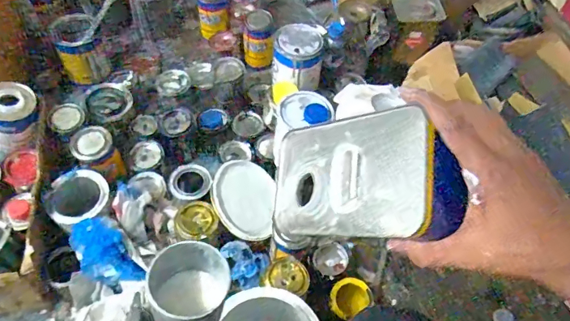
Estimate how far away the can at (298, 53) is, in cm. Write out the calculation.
Edge pixels: (299, 23), (300, 90)
True size ≈ 14.0 cm
Size in pixels = sqrt((300 - 299)^2 + (90 - 23)^2) = 67 px
Focal length ≈ 450 px
Distance from the camera = focal length * true size / size in pixels = 450 * 14.0 / 67 = 94.0 cm
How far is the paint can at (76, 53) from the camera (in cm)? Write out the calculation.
Edge pixels: (66, 14), (94, 84)
True size ≈ 16.8 cm
Size in pixels = sqrt((94 - 66)^2 + (84 - 14)^2) = 75 px
Distance from the camera = focal length * true size / size in pixels = 450 * 16.8 / 75 = 100.8 cm
